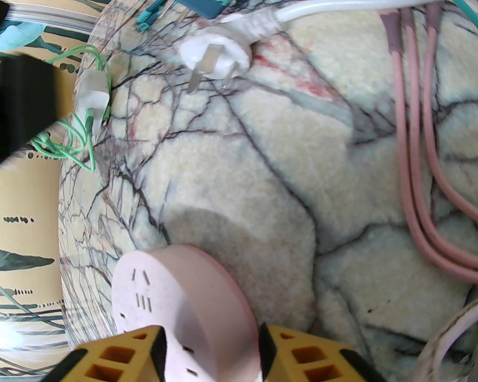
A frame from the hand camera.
Ignoring sideways offset, the pink plug adapter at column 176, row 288 is ahead of the fingertips along the tool axis by 0.009 m.
Taken left-right from the claw, the pink plug adapter is located 0.018 m left.
Viewed through the wrist-mounted camera, the pink plug adapter is displaced vertically from the gripper's boresight by 0.008 m up.
